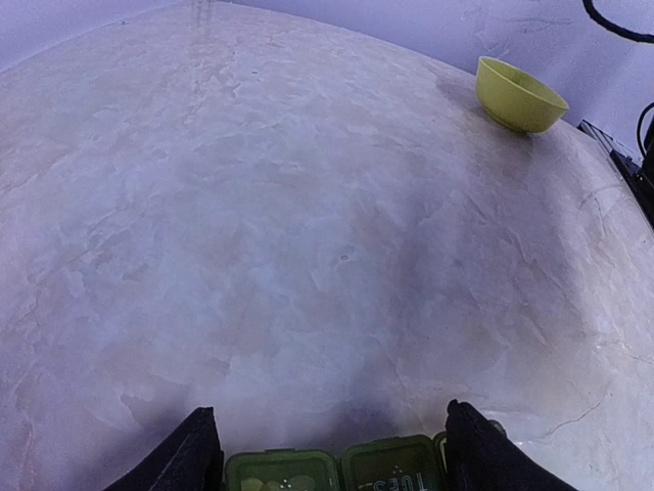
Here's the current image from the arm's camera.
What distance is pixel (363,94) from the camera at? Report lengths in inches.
The camera is 11.8 inches from pixel (363,94).
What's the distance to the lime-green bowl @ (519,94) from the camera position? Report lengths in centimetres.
I'd say 29.3 centimetres.
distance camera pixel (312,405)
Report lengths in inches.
It's about 4.5 inches away.
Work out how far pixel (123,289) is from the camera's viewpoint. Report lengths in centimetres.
12.7 centimetres or so.
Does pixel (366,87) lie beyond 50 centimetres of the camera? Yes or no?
no
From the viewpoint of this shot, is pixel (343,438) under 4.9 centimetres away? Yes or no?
no
